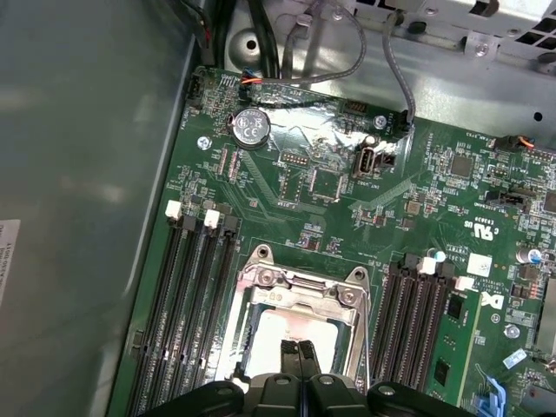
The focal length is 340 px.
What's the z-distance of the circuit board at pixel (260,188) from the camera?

about 19.4 centimetres

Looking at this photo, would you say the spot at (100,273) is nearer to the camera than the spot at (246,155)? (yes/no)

yes

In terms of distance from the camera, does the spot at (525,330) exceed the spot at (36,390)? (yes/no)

yes

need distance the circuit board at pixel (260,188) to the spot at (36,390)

about 13.1 centimetres

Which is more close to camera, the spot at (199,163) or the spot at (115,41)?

the spot at (115,41)

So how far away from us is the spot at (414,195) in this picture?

about 19.6 centimetres

